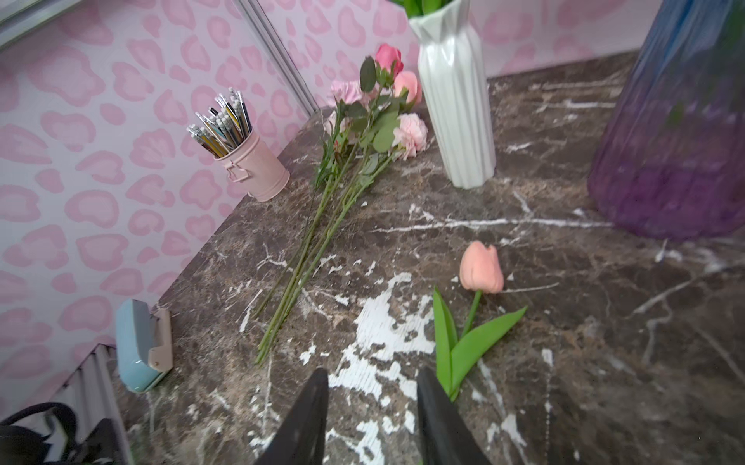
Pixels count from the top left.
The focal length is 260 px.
Q: If you slide a card upward over the picture from the bottom, which of the white vase at (451,57) or the purple-blue vase at (666,183) disappears later?
A: the white vase
Q: Within the frame, could more equal-width items be lined up side by side to the left of the purple-blue vase at (666,183) than to its right?
A: yes
Q: Would sliding the purple-blue vase at (666,183) rightward in the image start closing the horizontal gap to the white vase at (451,57)?
A: no
